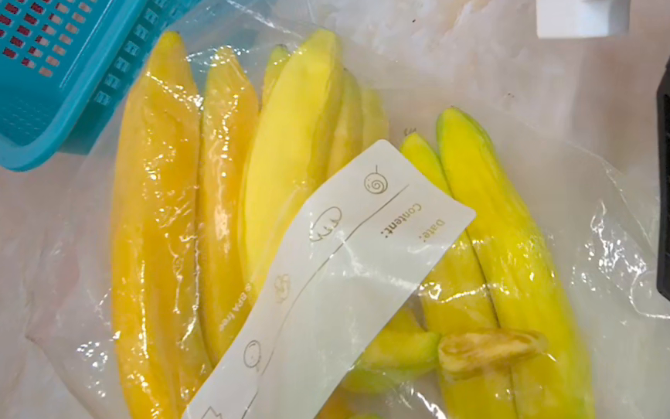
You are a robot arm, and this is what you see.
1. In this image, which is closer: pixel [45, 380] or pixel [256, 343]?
pixel [256, 343]
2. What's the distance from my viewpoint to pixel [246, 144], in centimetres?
25.1cm
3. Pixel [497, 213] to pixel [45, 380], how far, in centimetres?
35.7cm
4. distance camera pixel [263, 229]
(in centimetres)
22.3cm
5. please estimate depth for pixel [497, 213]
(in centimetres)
21.4cm
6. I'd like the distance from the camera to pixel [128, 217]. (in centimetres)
24.5cm
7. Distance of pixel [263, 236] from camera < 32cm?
yes
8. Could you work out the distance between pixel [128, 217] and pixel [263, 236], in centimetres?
6.1cm
